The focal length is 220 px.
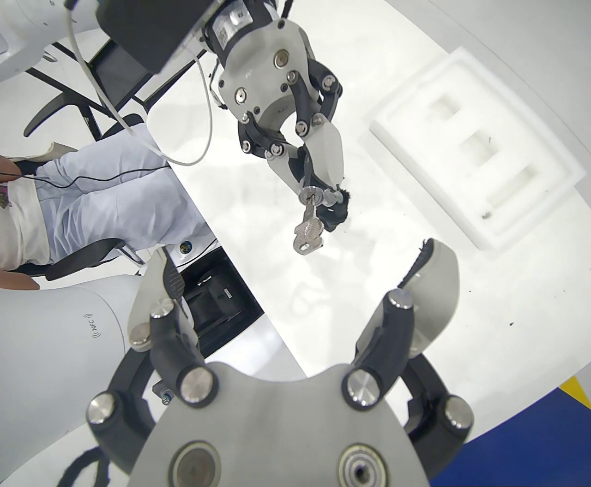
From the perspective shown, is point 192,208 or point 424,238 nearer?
point 424,238

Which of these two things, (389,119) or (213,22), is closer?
(213,22)

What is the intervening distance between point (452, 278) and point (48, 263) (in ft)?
3.150

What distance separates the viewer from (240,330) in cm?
76.7

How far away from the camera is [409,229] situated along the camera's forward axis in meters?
0.405

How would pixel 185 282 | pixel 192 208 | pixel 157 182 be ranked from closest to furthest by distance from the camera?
1. pixel 157 182
2. pixel 192 208
3. pixel 185 282

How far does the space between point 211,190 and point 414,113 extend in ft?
1.444

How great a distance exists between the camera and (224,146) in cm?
50.4

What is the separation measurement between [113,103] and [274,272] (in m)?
1.006

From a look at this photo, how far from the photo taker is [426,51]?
40.7 centimetres

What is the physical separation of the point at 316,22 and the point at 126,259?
154.5 centimetres

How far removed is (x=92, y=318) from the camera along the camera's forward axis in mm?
304

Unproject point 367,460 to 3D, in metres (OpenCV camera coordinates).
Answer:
(0.018, 0.050, 0.045)

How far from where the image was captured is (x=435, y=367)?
0.382m

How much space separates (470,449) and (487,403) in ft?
0.327

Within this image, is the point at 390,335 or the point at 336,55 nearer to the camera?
the point at 390,335

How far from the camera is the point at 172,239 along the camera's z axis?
0.738m

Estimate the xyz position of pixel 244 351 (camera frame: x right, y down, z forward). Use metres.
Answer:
(-0.149, 0.401, 0.754)

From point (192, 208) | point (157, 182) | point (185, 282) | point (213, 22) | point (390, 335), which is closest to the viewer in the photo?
point (390, 335)

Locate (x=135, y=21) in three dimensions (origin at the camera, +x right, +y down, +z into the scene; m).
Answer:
(-0.062, -0.088, 0.081)

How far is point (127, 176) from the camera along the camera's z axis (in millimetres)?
666

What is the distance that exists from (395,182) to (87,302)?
554 millimetres

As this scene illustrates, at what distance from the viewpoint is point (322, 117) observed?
15.1 centimetres
